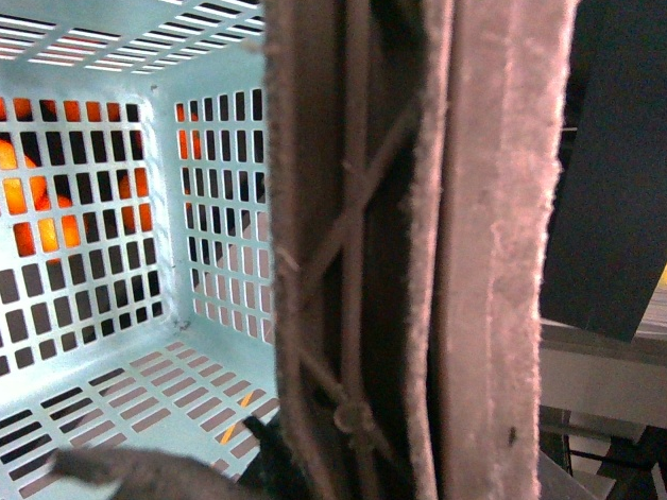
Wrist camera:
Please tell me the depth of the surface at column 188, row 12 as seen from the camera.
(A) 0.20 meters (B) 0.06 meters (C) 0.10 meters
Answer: A
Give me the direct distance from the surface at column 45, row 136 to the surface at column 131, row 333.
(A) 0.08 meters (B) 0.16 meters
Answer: B
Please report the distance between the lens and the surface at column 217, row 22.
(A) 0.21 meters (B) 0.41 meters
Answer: A
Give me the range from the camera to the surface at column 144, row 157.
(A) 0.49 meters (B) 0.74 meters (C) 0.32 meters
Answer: C
